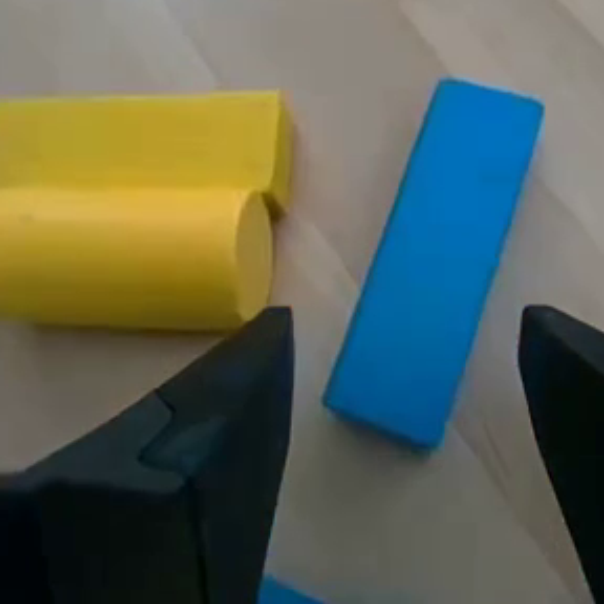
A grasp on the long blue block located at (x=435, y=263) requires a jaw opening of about 2.4 centimetres.
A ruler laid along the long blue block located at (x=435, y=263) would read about 7.6 centimetres.
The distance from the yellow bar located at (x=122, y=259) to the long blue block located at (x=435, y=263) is 6.3 centimetres.
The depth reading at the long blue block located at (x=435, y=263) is 14.1 centimetres.
